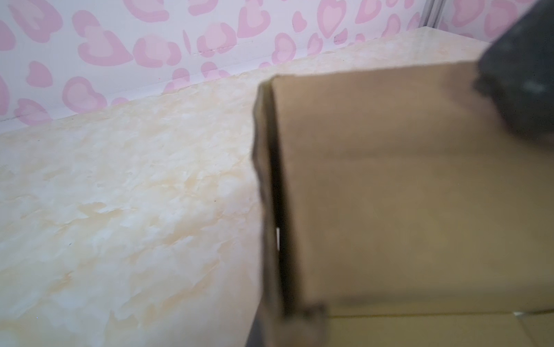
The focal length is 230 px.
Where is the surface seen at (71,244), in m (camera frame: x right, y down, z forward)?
(-0.182, 0.059, 0.205)

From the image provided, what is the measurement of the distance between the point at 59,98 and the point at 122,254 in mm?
344

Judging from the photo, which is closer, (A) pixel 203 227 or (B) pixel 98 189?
(A) pixel 203 227

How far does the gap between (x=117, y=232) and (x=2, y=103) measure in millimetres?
345

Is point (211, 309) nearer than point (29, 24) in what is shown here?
Yes

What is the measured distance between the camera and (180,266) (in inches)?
7.31

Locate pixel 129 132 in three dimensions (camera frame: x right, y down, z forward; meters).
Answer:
(-0.207, -0.053, 0.324)

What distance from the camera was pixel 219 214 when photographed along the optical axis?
0.218 m

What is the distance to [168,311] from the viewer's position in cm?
16.3

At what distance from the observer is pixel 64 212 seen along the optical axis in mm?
230

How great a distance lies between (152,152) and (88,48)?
222 millimetres

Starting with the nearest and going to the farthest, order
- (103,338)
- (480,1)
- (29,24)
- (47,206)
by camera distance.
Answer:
(103,338), (47,206), (29,24), (480,1)

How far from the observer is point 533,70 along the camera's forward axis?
0.037 m

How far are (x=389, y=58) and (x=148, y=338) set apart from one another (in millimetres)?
529

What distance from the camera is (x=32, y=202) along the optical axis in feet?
0.801

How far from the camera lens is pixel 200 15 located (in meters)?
0.398

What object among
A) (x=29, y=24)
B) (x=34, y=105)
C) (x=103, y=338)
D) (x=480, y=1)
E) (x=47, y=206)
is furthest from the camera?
(x=480, y=1)

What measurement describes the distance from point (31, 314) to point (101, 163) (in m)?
0.162

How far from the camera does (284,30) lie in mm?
472

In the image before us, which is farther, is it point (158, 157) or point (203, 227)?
point (158, 157)

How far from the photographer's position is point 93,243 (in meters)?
0.205

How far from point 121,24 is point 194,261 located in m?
0.377

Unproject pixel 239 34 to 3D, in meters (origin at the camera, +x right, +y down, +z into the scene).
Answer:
(-0.071, -0.248, 0.440)
